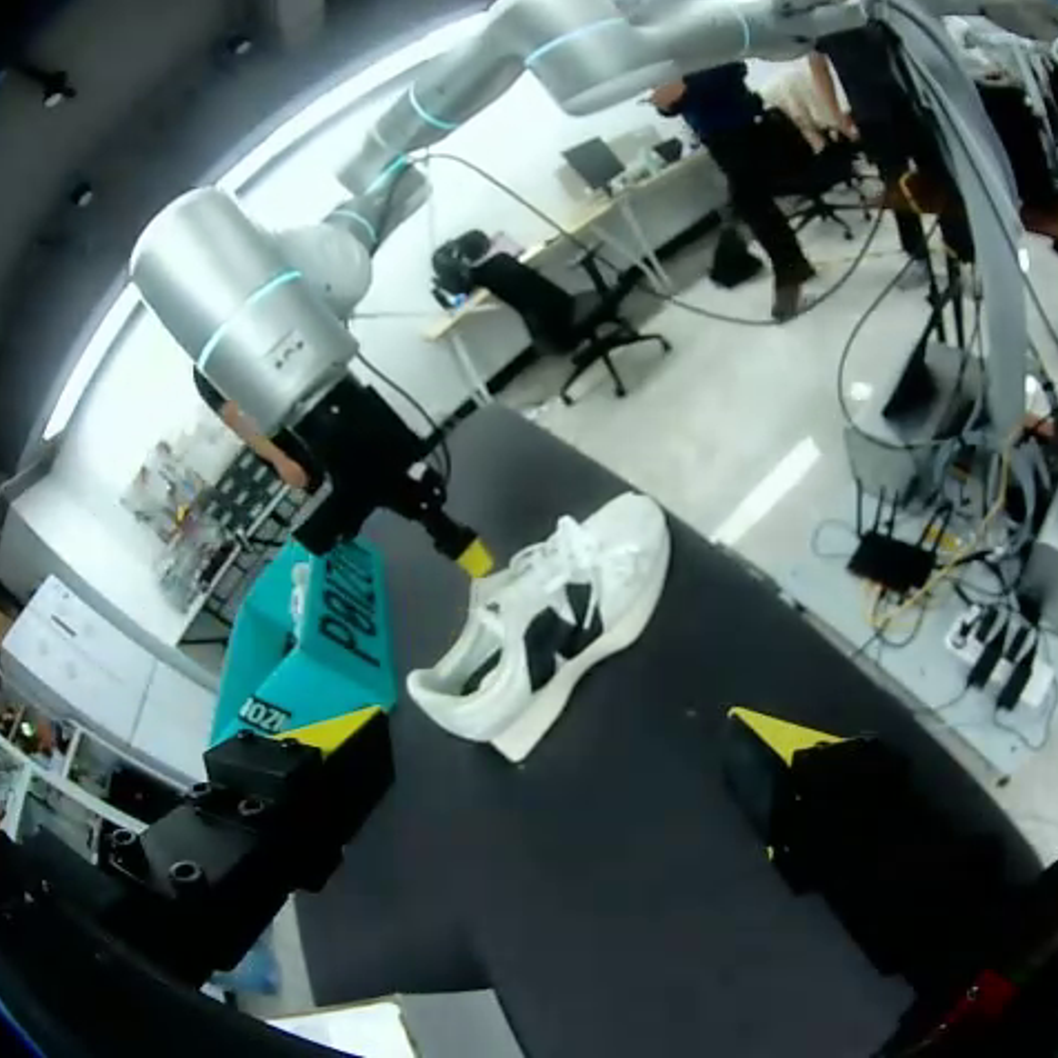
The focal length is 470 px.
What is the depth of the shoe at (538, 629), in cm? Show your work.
Actual size ~ 27.5 cm
Opposite edges: (445, 728), (656, 505)
Apparent size = sqrt((656 - 445)**2 + (728 - 505)**2) = 307 px
Depth = focal length * actual size / apparent size = 470 * 27.5 / 307 = 42.1 cm
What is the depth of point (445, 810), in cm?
41.0
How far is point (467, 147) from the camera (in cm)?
239.3
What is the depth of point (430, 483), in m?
0.322
